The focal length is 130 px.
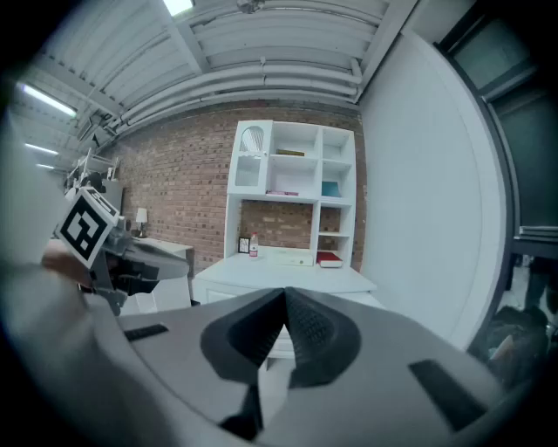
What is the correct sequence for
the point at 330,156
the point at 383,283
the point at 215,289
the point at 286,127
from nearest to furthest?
the point at 215,289 → the point at 383,283 → the point at 286,127 → the point at 330,156

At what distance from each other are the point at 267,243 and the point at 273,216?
10.85 inches

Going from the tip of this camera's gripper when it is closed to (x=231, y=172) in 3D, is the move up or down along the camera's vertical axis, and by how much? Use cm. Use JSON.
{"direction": "up", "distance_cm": 45.0}

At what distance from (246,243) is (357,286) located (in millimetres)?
961

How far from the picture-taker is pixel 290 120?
127.6cm

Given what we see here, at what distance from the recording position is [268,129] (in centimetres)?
94.2

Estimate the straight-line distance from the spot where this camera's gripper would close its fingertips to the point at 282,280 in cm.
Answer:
65.4

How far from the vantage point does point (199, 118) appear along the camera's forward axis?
1312 millimetres

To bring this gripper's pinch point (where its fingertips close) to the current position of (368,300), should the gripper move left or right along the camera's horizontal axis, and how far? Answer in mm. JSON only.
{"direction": "right", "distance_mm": 468}

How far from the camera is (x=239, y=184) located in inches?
38.21

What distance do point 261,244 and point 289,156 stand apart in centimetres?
84.4

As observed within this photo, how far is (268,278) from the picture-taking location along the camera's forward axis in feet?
2.376

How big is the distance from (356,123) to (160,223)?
274.6 centimetres

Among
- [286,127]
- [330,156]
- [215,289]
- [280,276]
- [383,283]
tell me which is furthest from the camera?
[330,156]

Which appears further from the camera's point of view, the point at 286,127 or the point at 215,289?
the point at 286,127

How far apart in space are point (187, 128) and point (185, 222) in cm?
127.1

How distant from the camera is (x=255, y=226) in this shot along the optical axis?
4.242ft

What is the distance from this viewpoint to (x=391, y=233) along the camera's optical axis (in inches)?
33.96

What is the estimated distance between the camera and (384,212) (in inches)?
38.20

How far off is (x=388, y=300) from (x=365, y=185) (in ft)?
3.672

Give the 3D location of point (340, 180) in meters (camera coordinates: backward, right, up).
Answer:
(-1.173, 0.560, 0.411)

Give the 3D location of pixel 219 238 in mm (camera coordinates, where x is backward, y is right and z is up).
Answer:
(-1315, -667, -167)

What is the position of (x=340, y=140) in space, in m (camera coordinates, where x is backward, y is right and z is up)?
(-1.085, 0.559, 0.787)

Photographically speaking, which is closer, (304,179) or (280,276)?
(280,276)

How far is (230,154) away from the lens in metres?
1.299

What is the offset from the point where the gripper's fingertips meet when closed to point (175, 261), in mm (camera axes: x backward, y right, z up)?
(-56, -153, -5)
